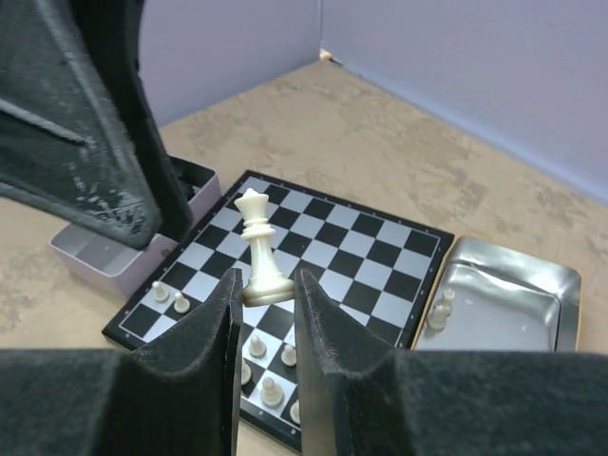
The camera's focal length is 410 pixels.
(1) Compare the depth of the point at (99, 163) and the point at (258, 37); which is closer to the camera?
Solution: point at (99, 163)
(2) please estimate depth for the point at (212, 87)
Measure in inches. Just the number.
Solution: 28.7
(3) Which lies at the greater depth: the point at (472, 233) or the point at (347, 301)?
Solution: point at (472, 233)
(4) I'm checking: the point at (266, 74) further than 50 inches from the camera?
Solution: No.
